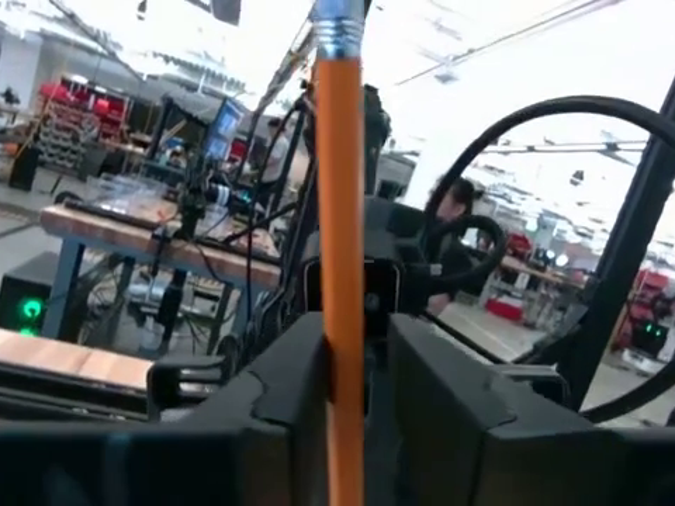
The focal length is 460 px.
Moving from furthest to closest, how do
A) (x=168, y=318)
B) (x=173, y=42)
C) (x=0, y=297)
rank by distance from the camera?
(x=173, y=42) → (x=168, y=318) → (x=0, y=297)

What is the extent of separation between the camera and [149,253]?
1.378m

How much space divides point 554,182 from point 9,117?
551.3 centimetres

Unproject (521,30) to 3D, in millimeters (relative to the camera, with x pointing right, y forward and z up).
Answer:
(1697, 4261, 2063)

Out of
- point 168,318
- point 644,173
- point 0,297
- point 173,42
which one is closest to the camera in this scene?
point 644,173

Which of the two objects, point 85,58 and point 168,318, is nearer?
point 168,318

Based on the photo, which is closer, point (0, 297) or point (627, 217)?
point (627, 217)

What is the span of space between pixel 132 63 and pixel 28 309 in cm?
369.1

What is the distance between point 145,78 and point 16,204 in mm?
1745

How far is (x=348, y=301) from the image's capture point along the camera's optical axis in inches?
3.37

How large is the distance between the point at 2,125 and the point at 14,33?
2.985 feet

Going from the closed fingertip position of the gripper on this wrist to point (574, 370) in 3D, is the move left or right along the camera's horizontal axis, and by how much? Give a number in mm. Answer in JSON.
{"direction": "right", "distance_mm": 274}

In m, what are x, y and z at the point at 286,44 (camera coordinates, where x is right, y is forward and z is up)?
(-0.511, 4.505, 2.070)

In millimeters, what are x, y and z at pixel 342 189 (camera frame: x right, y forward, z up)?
(1, 81, 11)

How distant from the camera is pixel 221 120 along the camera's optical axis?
254.3 cm

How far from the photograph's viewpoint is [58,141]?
4.545 m

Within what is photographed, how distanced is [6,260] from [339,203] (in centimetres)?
368.6

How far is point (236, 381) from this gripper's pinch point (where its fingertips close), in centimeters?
4.6

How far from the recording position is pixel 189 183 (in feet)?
4.901

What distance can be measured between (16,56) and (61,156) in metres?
1.032

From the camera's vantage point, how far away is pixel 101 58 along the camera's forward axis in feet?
14.643

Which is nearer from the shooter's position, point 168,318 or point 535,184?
point 168,318

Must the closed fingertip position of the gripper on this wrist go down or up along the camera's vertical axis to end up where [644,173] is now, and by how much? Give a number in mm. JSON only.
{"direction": "up", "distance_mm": 109}

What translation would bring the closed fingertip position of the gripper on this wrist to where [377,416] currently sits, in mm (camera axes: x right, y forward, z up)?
(13, 108, -58)

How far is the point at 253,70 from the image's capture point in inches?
179.54

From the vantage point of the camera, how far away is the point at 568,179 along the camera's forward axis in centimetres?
459.7

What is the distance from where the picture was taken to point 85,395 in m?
0.473
